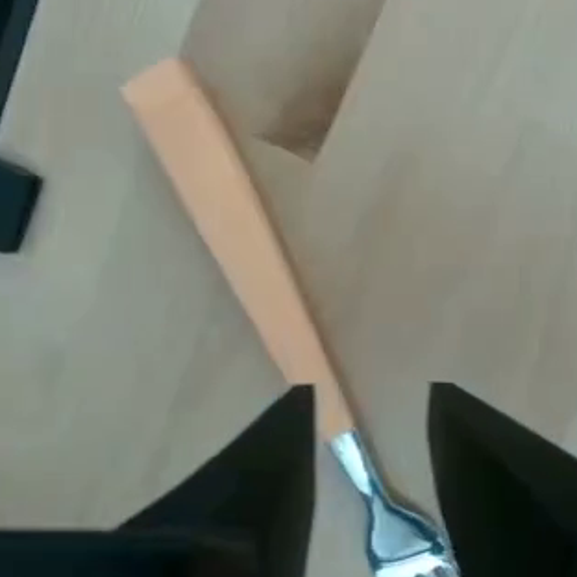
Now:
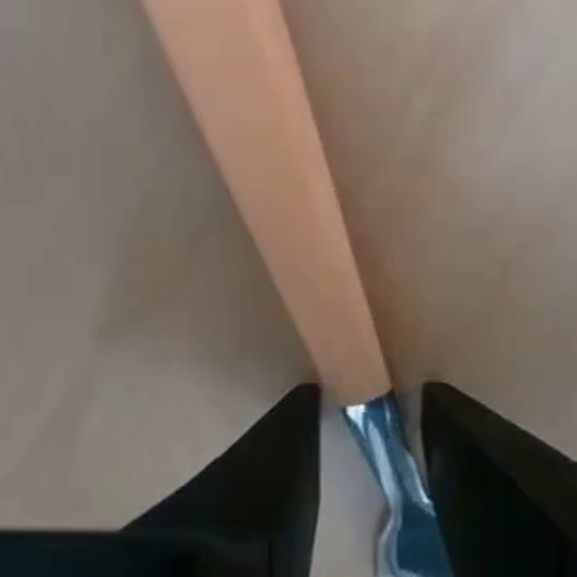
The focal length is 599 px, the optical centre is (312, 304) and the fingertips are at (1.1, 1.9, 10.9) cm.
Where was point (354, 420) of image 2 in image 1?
[332, 447]
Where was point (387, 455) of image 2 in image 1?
[365, 473]
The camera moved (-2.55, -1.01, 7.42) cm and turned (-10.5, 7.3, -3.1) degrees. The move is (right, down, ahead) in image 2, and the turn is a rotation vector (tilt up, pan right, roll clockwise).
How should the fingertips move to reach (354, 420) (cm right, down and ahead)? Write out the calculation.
Match in image 1: (332, 447)
Lens distortion: small
Corrected for the turn = (332, 447) rotated by (10.5, -7.3, 3.1) degrees = (251, 334)
Shift in x = 251 − 354 = -103 px
Pixels from centre = 251 − 312 = -61 px
Depth = (focal length × move right − pixels from centre × move ahead) ÷ shift = (599 × (-2.55) − (-61) × 7.42) ÷ (-103) = (-1527.45 − (-452.62)) ÷ (-103) = -1074.83 ÷ (-103) = 10.4 cm
Right of the camera = (x − centre x) × depth ÷ focal length = (354 − 312) × 10.4 ÷ 599 = 0.7 cm
Down from the camera = (y − centre y) × depth ÷ focal length = (420 − 304) × 10.4 ÷ 599 = 2.0 cm
Offset = (right, down, depth) − fingertips = (0.7, 2.0, 10.4) − (1.1, 1.9, 10.9) = (-0.4, 0.1, -0.5) cm
Between the fingers? yes
